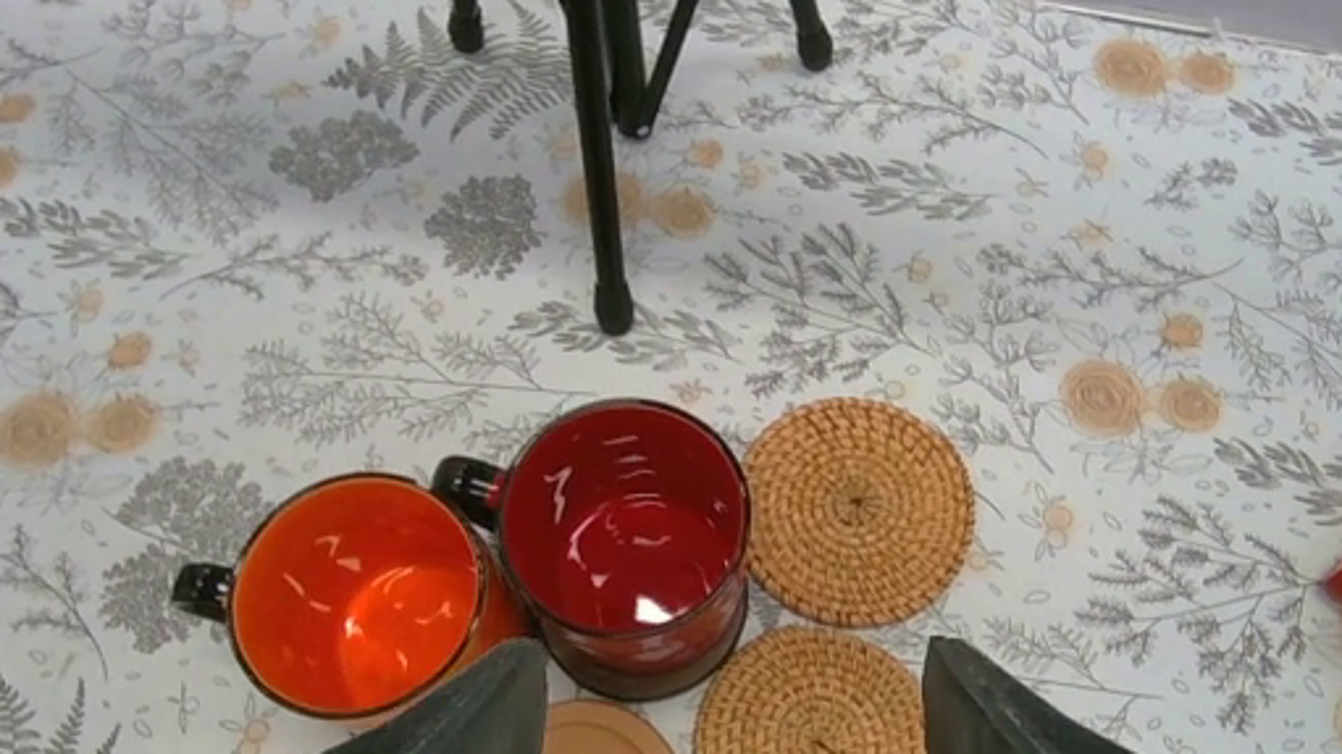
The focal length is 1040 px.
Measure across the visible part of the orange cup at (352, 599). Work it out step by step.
Physical span: about 8.8 cm
Endpoints: (242, 665), (470, 530)
Span in the image = sqrt((470 - 242)^2 + (665 - 530)^2) = 265 px
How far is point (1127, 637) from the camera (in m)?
0.44
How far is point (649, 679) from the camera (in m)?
0.42
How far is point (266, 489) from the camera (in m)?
0.46
